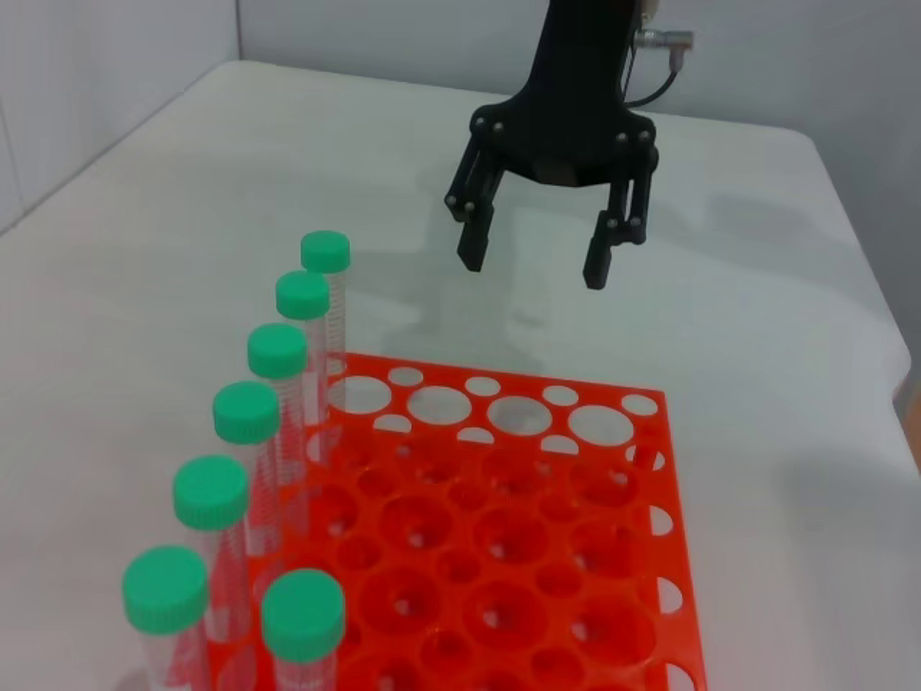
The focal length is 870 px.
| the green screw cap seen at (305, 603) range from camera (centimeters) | 22 |
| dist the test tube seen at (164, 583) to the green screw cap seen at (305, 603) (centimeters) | 4 |
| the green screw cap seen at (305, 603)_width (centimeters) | 2 |
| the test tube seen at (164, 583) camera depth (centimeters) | 22 |
